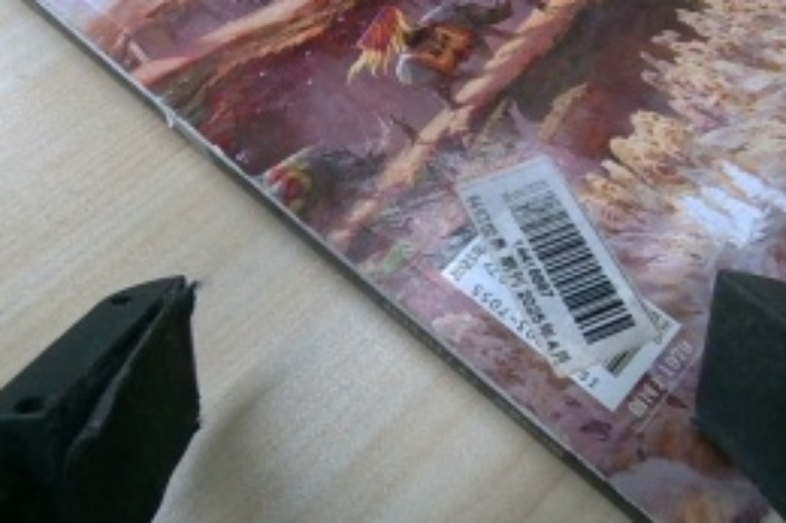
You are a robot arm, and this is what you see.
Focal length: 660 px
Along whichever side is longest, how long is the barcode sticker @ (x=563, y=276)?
3.8 centimeters end to end.
